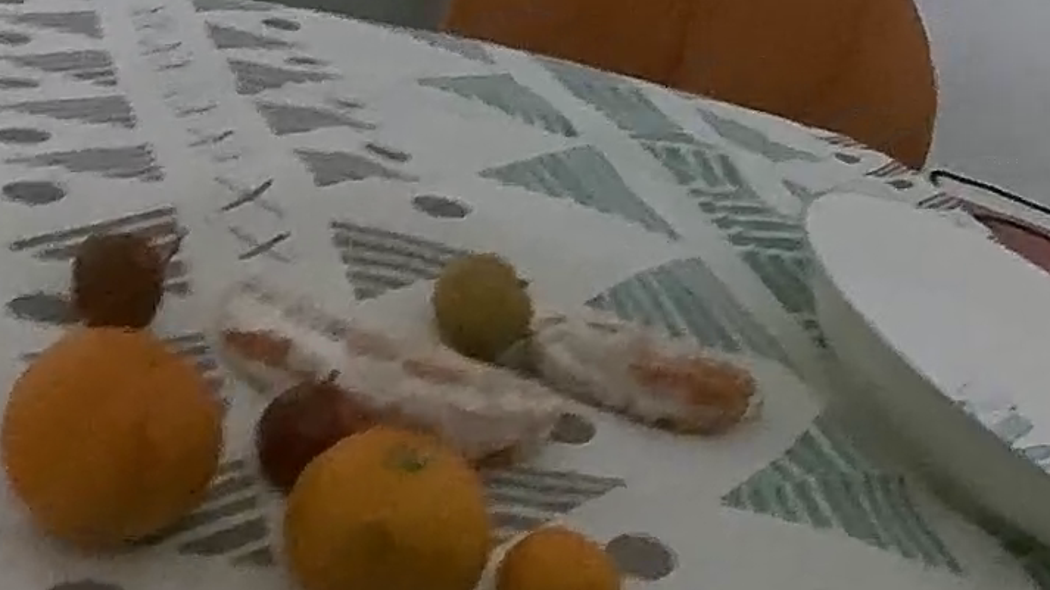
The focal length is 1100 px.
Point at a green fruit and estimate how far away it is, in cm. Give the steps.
Position in the image: (479, 297)
Endpoints: (433, 308), (530, 308)
Apparent span = 530 - 433 = 97 px
Actual span ≈ 2.6 cm
Depth = focal length × actual span / apparent span = 1100 × 2.6 / 97 = 29.5 cm
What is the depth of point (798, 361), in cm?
33.8
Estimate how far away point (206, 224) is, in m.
0.30
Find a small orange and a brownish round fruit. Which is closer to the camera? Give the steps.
Small orange: at (111, 430), depth ≈ 18.7 cm
Brownish round fruit: at (120, 271), depth ≈ 24.8 cm
Depths: 18.7 < 24.8
Closer: small orange
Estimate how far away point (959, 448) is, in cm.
27.7
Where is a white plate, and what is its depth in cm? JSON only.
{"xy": [1010, 383], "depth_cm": 37.4}
